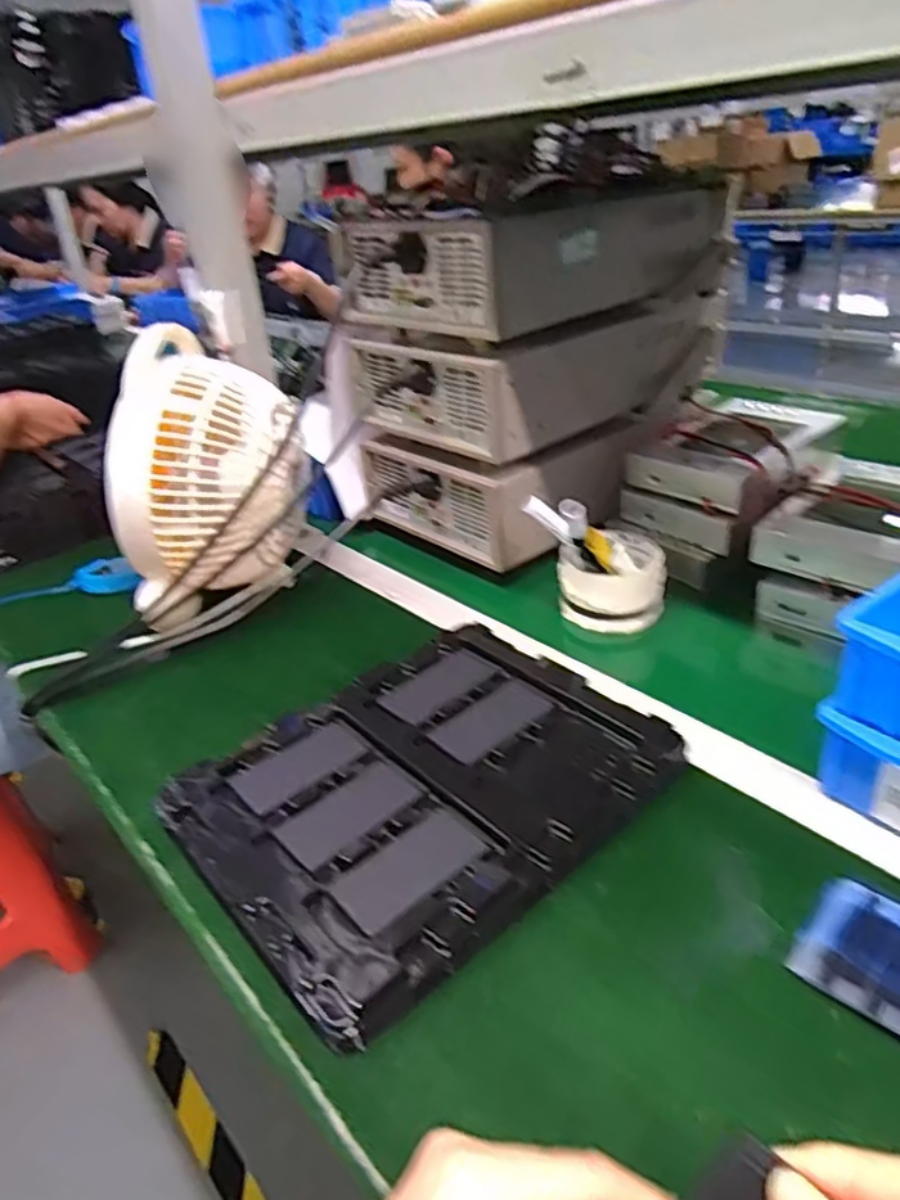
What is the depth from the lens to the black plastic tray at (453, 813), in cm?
49.1
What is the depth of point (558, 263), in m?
0.696
